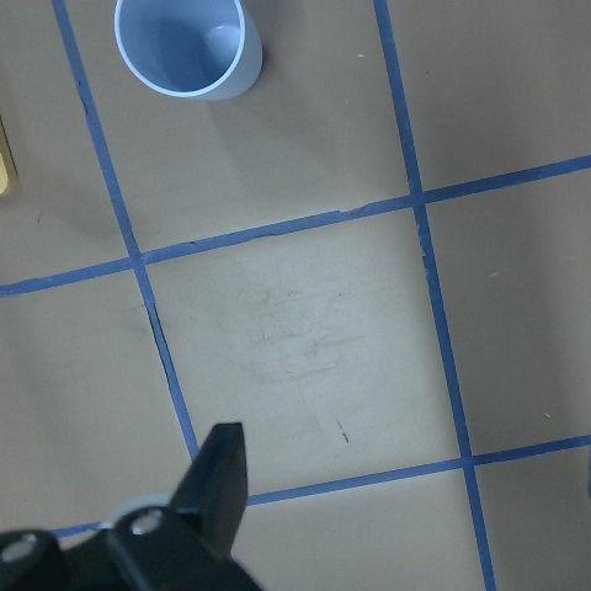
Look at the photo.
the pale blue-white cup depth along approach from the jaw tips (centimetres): 31
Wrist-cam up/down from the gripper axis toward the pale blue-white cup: up
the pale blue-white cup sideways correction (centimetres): left 16
